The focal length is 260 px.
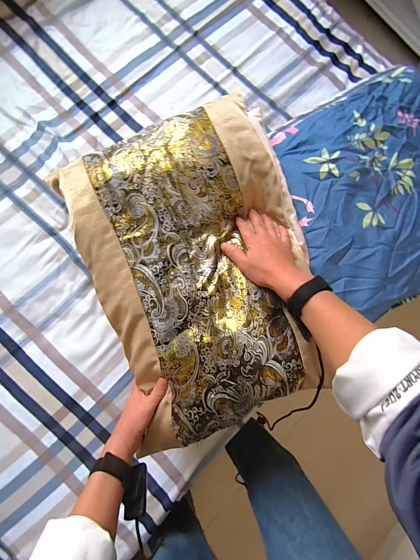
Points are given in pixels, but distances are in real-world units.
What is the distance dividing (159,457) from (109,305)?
0.43m

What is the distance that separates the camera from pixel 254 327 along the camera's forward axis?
0.42 metres

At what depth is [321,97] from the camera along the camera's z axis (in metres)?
0.76

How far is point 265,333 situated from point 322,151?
1.303 feet

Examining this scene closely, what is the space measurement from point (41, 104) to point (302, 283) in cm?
83.8

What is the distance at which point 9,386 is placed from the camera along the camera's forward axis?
0.63 metres

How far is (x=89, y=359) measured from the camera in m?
0.65

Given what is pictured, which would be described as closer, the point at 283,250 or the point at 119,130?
the point at 283,250

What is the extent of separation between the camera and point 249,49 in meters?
0.77

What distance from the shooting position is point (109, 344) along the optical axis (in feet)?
2.19

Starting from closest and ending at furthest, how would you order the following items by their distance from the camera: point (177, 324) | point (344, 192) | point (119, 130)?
1. point (177, 324)
2. point (344, 192)
3. point (119, 130)

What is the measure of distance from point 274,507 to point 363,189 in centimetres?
68.0

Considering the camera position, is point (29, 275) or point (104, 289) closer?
point (104, 289)

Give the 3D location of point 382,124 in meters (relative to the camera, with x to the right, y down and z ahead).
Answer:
(0.356, -0.323, 0.535)

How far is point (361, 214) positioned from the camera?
1.650ft

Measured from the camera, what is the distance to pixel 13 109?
69.3 cm

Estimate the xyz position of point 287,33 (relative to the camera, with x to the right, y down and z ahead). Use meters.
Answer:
(0.236, -0.754, 0.789)

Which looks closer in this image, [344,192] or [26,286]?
[344,192]

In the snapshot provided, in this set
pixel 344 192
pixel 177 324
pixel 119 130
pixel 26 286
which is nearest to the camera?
pixel 177 324

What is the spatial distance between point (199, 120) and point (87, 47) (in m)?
0.56

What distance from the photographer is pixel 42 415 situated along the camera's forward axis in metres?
0.63

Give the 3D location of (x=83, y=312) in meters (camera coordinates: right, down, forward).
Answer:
(-0.326, 0.083, 0.665)

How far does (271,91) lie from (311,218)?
49.4cm
